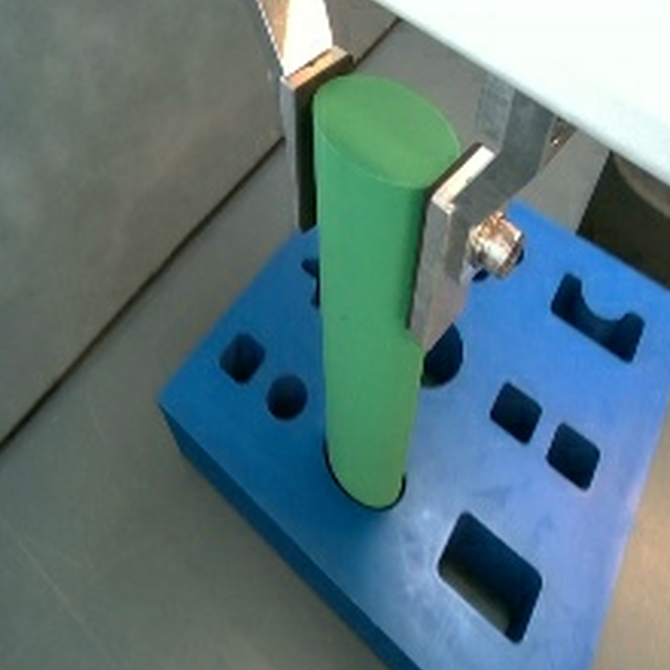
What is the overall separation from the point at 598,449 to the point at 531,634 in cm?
8.4

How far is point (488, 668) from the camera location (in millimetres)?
197

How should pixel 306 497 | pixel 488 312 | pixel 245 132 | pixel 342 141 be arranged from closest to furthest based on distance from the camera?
1. pixel 342 141
2. pixel 306 497
3. pixel 488 312
4. pixel 245 132

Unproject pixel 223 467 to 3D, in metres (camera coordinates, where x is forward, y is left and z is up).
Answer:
(0.241, 0.056, -0.050)

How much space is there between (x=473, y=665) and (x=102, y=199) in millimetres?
318

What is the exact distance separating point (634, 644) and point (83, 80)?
428mm

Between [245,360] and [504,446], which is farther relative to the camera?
[245,360]

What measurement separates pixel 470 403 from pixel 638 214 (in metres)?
0.175

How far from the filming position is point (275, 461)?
24.3 cm

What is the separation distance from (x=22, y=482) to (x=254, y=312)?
16.5 cm

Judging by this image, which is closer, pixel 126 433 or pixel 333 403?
pixel 333 403

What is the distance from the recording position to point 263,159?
16.89 inches

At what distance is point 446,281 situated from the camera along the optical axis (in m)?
0.125

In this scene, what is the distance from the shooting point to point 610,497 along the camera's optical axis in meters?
0.231

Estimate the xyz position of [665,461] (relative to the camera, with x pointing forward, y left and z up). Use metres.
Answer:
(0.293, -0.208, -0.060)

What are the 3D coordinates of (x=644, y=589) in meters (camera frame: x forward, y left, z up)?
(0.259, -0.173, -0.107)

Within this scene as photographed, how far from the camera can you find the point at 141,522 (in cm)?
28.0

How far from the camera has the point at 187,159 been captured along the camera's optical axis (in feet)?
1.244

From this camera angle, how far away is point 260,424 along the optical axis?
0.252 meters

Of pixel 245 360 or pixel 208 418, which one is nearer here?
pixel 208 418

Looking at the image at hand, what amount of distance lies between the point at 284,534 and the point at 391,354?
10.6 centimetres

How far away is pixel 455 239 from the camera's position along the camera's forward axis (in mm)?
113

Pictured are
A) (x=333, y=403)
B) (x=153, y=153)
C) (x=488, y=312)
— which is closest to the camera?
(x=333, y=403)
